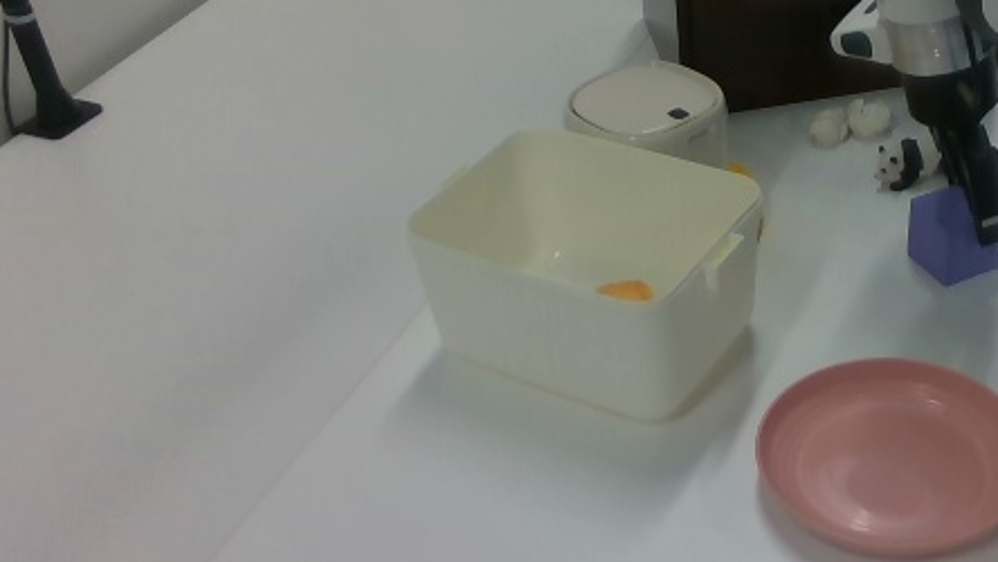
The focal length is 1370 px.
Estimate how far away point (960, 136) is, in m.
1.09
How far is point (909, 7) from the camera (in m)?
1.02
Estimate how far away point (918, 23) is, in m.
1.02
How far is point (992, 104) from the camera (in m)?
1.08
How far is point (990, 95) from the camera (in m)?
1.08
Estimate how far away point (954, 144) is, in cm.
111.0
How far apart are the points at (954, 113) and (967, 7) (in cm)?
15.9
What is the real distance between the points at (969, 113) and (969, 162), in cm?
4.0
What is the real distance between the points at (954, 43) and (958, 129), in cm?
8.2
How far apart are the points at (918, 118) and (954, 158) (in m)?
0.05
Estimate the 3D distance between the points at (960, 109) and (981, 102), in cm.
1.7
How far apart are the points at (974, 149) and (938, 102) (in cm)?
4.8
